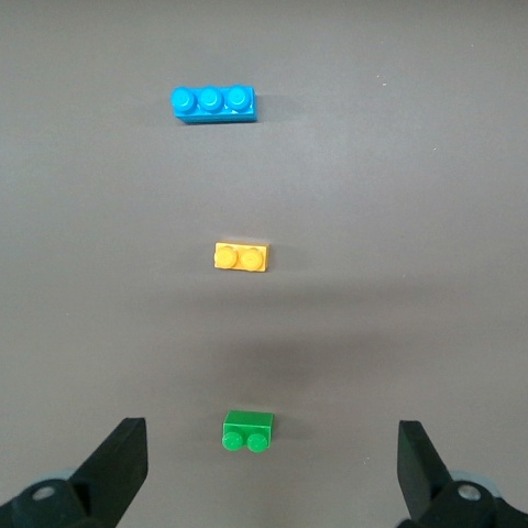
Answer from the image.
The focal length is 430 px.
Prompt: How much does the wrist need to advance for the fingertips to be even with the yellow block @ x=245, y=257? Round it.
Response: Close to 36 cm.

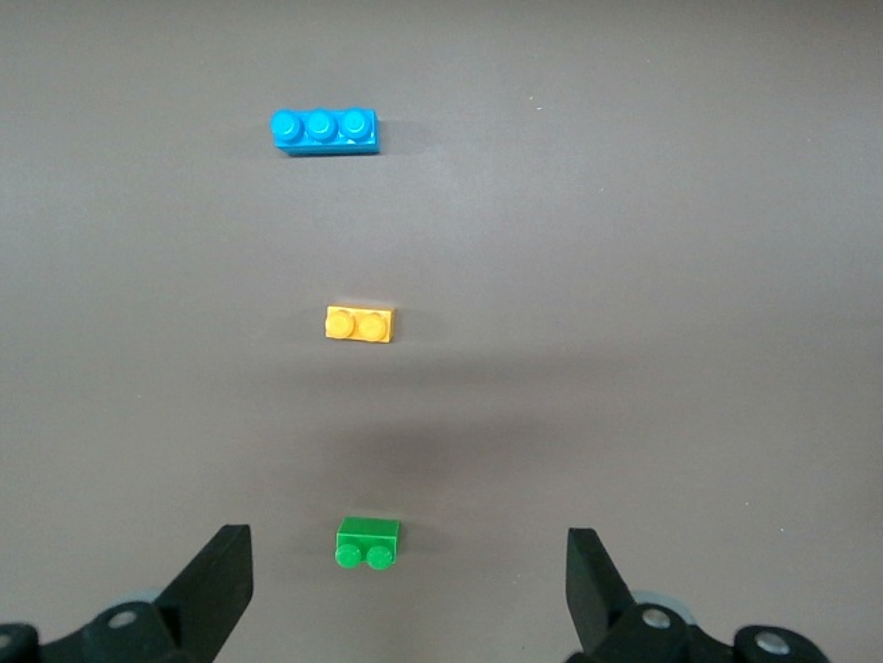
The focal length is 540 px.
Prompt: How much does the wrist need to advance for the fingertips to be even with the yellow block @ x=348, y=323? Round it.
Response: Close to 36 cm.

